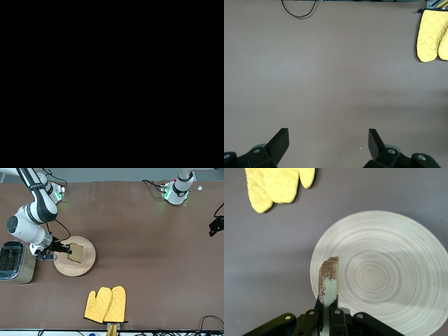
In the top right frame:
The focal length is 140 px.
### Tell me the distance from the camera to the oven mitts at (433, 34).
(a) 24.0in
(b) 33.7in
(a) 24.0in

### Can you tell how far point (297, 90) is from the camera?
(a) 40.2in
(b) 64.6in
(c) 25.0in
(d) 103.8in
(c) 25.0in

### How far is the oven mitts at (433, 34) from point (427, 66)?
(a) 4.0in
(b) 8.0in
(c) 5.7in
(c) 5.7in

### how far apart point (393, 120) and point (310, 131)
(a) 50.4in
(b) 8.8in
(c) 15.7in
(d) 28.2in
(c) 15.7in

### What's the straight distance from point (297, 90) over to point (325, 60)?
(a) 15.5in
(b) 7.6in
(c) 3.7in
(b) 7.6in

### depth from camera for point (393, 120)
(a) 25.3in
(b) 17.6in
(a) 25.3in

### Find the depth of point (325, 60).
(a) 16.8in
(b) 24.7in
(b) 24.7in

